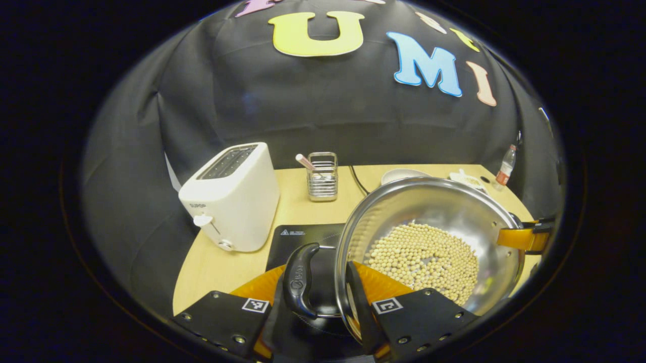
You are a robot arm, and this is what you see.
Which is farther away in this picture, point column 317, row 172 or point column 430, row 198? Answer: point column 317, row 172
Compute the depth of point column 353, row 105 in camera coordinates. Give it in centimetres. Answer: approx. 49.7 cm
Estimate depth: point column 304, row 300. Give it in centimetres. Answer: approx. 8.3 cm
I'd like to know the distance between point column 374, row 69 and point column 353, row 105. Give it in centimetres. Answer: approx. 18.5 cm
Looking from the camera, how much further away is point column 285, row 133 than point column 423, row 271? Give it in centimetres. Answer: approx. 37.6 cm
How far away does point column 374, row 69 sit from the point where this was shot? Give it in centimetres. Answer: approx. 41.0 cm
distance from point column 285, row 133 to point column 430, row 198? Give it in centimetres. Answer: approx. 50.1 cm
